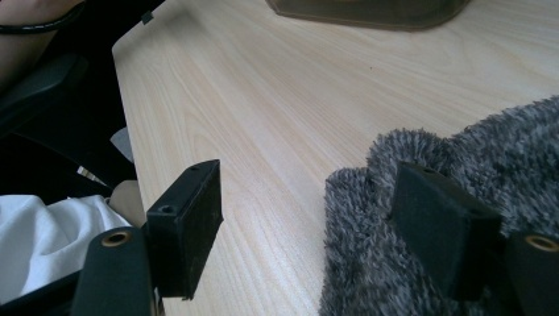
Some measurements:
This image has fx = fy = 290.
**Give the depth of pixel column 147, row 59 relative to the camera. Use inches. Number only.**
16

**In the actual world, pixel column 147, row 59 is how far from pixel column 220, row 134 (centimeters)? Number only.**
25

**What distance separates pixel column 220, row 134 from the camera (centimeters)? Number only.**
24

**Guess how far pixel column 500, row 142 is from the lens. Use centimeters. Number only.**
11

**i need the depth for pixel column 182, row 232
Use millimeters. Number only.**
68

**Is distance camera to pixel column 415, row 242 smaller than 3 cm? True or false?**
false

